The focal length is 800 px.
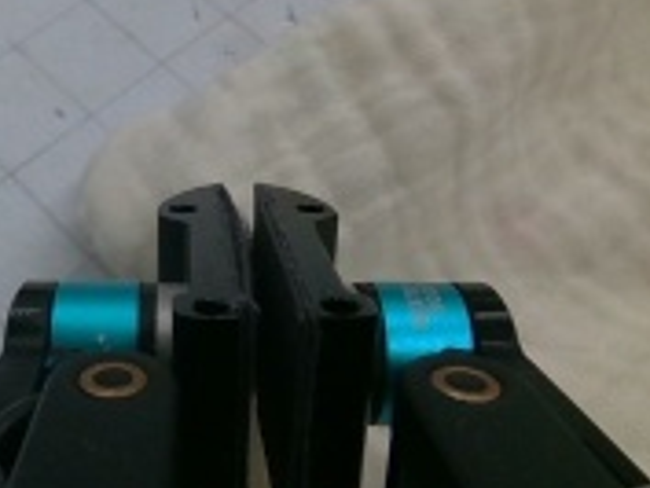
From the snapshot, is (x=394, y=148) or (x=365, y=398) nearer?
(x=365, y=398)

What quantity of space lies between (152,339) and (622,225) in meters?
0.10

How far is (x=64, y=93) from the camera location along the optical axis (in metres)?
0.15

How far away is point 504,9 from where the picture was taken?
0.552 feet

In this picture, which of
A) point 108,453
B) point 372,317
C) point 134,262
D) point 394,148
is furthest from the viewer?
point 394,148

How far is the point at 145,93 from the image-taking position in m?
0.16

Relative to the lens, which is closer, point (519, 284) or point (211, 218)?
point (211, 218)

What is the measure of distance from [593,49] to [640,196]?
0.124 feet

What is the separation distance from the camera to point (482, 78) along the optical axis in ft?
0.52

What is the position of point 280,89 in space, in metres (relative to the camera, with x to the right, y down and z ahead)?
(-0.009, -0.029, 0.152)

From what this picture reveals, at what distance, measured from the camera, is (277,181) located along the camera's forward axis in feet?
0.46

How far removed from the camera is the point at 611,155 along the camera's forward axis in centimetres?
16.3

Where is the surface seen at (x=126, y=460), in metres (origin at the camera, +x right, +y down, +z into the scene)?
(-0.015, 0.017, 0.060)

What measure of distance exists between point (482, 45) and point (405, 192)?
0.132 feet

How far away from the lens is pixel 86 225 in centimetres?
13.5

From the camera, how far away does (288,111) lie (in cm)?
14.9

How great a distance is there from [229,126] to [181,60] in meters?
0.03

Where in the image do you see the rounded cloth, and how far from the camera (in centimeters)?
[563, 126], 16.7 centimeters
